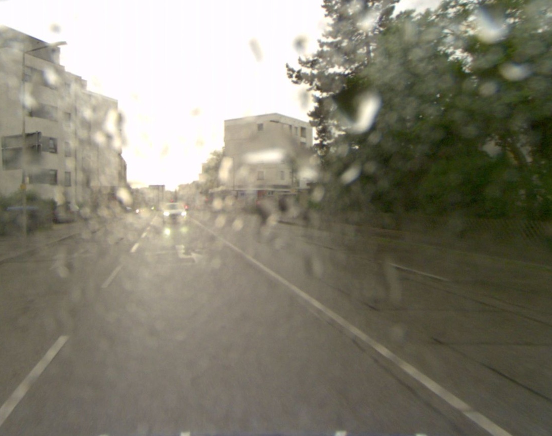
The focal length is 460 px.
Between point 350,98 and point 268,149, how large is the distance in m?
54.5

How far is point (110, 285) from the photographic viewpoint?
348 inches

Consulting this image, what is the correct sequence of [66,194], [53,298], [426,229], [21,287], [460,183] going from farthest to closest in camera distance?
[66,194], [426,229], [460,183], [21,287], [53,298]

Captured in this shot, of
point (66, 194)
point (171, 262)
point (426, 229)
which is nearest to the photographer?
point (171, 262)

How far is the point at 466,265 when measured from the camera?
520 inches

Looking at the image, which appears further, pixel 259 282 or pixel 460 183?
pixel 460 183

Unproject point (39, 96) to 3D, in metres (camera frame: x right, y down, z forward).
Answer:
(-20.23, -10.33, 35.92)

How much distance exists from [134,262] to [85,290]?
11.8 ft

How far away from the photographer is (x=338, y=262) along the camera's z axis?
495 inches

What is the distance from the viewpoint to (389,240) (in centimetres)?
1936

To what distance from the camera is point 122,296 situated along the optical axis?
777 cm

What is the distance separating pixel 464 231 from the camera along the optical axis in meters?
18.5

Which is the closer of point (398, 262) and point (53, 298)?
point (53, 298)

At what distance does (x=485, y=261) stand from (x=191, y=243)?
30.4 feet

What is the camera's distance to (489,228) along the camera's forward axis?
17189 mm

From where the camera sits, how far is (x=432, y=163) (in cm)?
2174

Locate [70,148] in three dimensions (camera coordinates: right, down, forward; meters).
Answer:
(-19.77, -6.67, 41.01)

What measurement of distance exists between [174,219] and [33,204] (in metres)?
10.7

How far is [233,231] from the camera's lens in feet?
74.9

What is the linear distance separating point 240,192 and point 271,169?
10542mm

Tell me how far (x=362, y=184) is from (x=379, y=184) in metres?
2.91

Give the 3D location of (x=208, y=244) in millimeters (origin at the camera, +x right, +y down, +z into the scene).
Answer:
(-2527, 948, 16270)

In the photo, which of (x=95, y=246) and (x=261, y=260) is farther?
(x=95, y=246)
